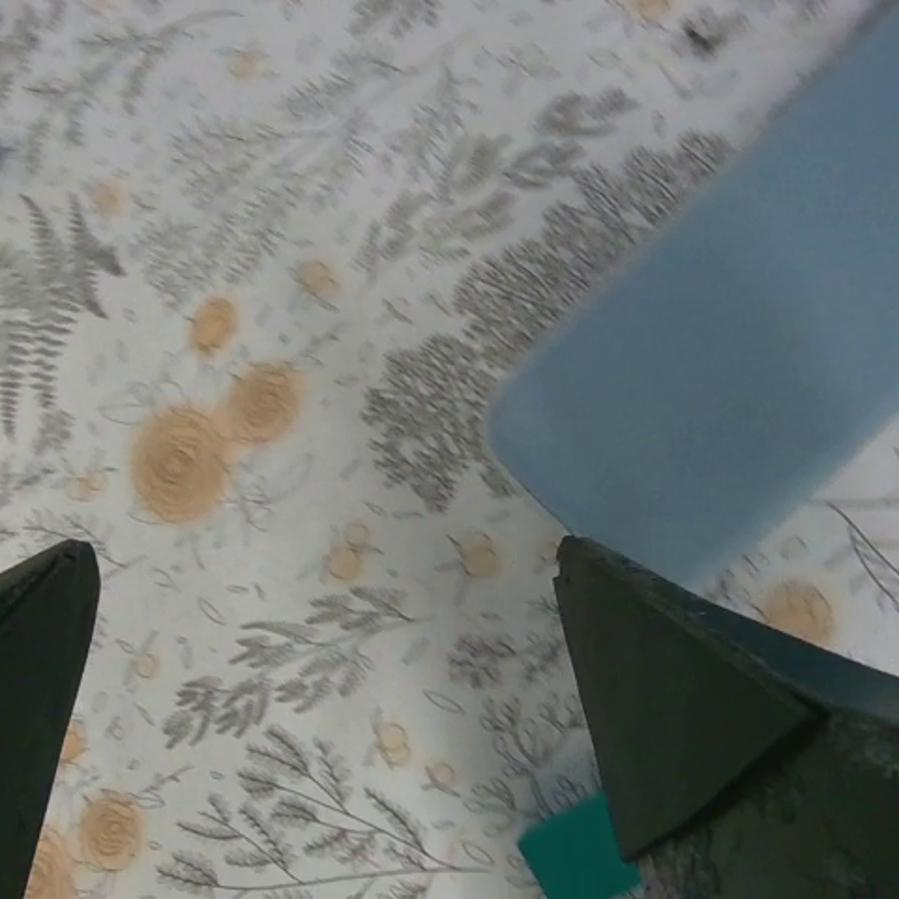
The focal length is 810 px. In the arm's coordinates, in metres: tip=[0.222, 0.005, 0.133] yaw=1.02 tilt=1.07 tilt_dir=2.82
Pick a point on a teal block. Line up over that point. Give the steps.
Teal block: pixel (568, 847)
Where the gripper would land: (478, 566)
Offset right in the picture ≈ 0.027 m
Offset up in the picture ≈ -0.083 m
Picture right, in the arm's axes = (cos(yaw), sin(yaw)) = (cos(1.02), sin(1.02)) = (0.523, 0.852)
Picture up, in the arm's axes = (-sin(yaw), cos(yaw)) = (-0.852, 0.523)
Move = offset right · picture right + offset up · picture up = 0.027 · (0.523, 0.852) + (-0.083) · (-0.852, 0.523) = (0.085, -0.020) m
Target = tip + move = (0.222, 0.005) + (0.085, -0.020) = (0.307, -0.015) m
Distance to move = √(0.085² + (-0.020)²) = 0.087 m
Lined up to begin with (within 0.02 m)? 0.087 ≥ 0.02, so no
